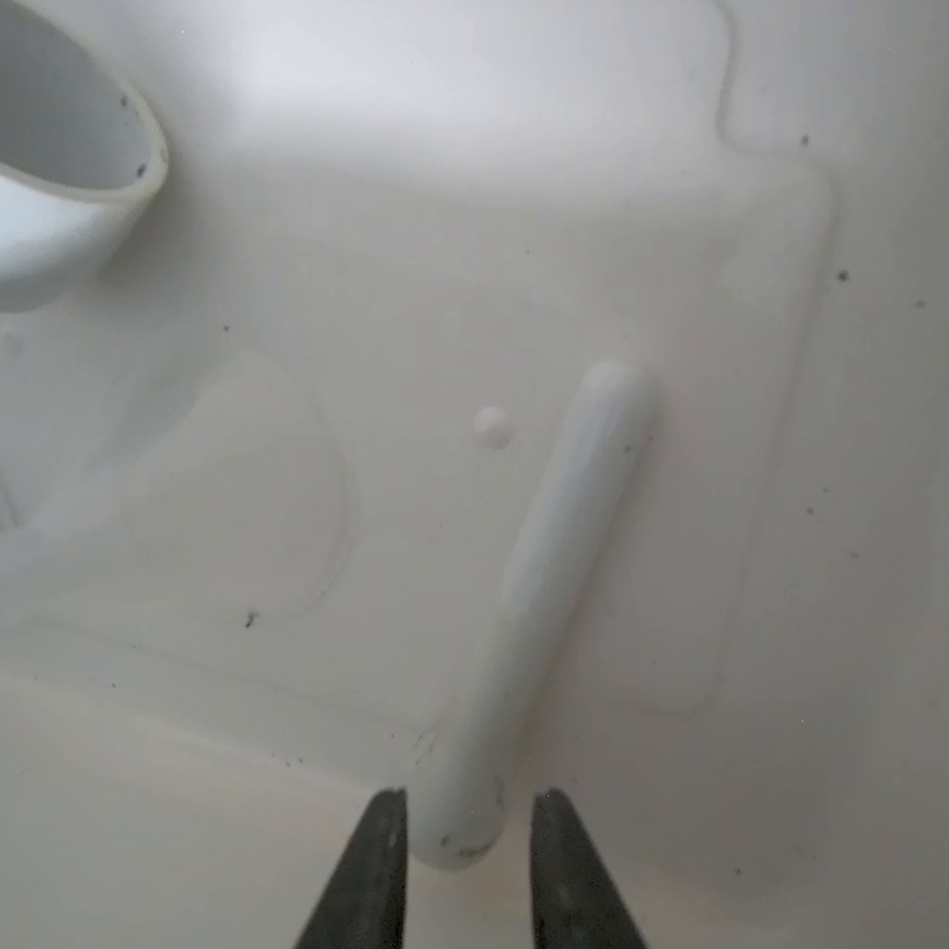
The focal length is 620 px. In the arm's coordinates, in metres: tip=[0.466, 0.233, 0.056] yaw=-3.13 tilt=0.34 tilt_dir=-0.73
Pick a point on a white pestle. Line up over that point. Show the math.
White pestle: pixel (562, 557)
Spot straight below the gripper: (512, 674)
Error right in the image ≈ 0.010 m
Error up in the image ≈ 0.027 m
Image right, in the arm's axes = (cos(yaw), sin(yaw)) = (cos(-3.13), sin(-3.13)) = (-1.000, -0.012)
Image up, in the arm's axes = (-sin(yaw), cos(yaw)) = (0.012, -1.000)
Move = error right × image right + error up × image up = 0.010 × (-1.000, -0.012) + 0.027 × (0.012, -1.000) = (-0.010, -0.027) m
Target = tip + move = (0.466, 0.233) + (-0.010, -0.027) = (0.456, 0.206) m
Length of the move = √((-0.010)² + (-0.027)²) = 0.029 m
Lined up already (within 0.02 m)? 0.029 ≥ 0.02, so no
